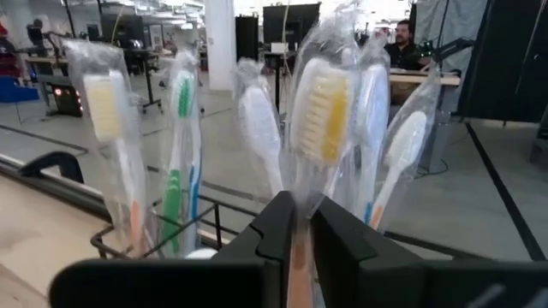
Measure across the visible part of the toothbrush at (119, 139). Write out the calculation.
True size ≈ 7.9 cm
Endpoints: (99, 74), (144, 220)
Apparent size = √((144 − 99)² + (220 − 74)²) = 153 px
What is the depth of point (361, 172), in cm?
14.4
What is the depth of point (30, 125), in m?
3.60
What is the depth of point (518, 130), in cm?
393.4
